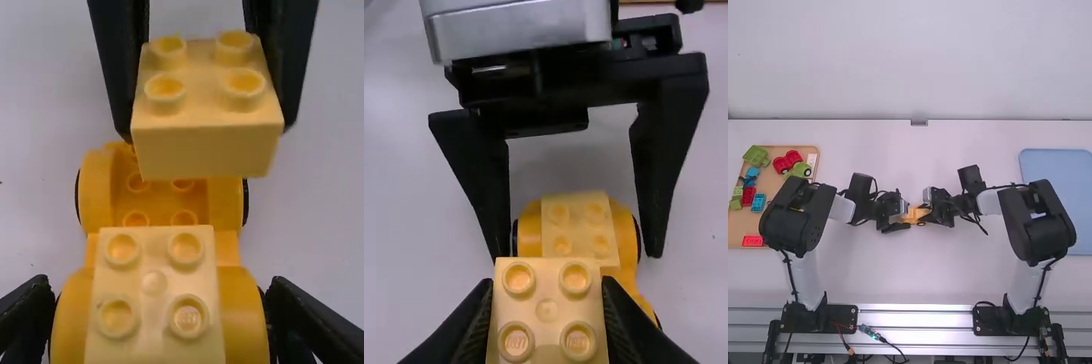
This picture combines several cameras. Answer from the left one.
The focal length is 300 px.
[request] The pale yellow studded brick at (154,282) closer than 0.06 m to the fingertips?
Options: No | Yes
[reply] Yes
